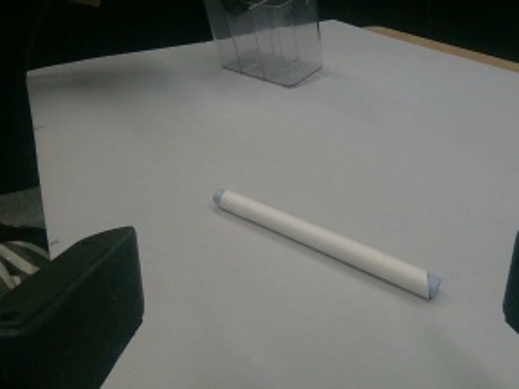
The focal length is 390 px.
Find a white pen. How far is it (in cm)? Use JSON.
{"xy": [404, 274], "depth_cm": 19.5}
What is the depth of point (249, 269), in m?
0.215
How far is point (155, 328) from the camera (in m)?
0.185
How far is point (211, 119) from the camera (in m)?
0.379
